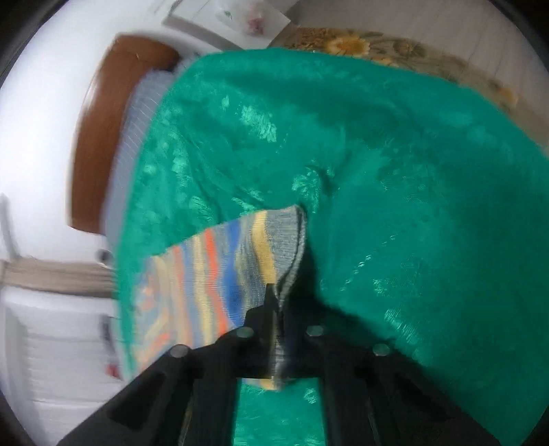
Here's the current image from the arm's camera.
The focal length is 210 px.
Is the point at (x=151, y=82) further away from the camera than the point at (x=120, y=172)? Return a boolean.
false

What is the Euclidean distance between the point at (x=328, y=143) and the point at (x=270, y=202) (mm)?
42 millimeters

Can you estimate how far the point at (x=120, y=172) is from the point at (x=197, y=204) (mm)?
1357 millimeters

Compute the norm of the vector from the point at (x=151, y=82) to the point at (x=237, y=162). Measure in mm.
1319 millimeters

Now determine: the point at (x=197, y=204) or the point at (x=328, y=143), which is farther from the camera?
the point at (x=197, y=204)

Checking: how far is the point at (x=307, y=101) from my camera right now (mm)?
110 millimeters

